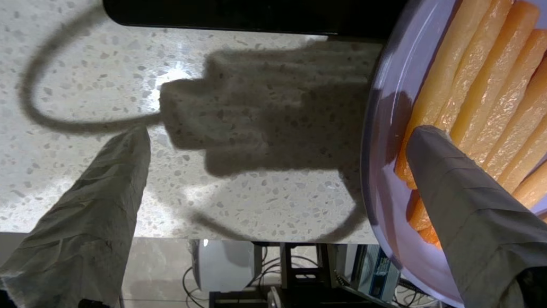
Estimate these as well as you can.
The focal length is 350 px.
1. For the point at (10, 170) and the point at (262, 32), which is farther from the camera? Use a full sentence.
Between the point at (10, 170) and the point at (262, 32), the more distant from the lens is the point at (10, 170).
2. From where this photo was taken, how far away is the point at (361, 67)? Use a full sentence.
The z-distance from the camera to the point at (361, 67) is 141 millimeters.
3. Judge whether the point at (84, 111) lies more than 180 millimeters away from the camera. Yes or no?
No.
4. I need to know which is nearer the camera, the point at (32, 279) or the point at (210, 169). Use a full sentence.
Weighing the point at (32, 279) against the point at (210, 169) for camera distance, the nearer is the point at (32, 279).
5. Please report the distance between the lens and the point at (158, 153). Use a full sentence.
The point at (158, 153) appears at a camera distance of 152 millimeters.
